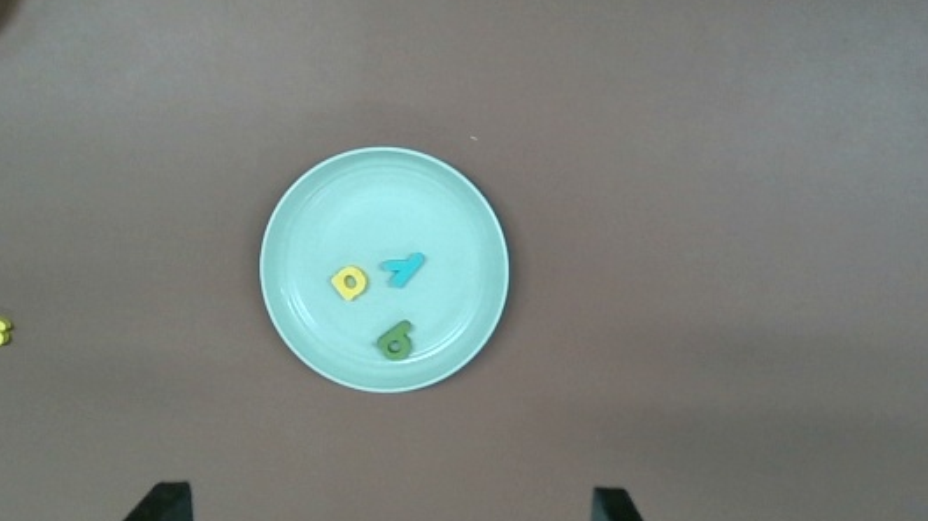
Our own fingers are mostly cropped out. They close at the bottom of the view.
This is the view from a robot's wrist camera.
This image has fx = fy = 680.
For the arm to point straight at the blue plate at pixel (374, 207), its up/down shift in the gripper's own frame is 53 millimeters up.
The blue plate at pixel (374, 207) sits 403 millimeters from the gripper's fingertips.
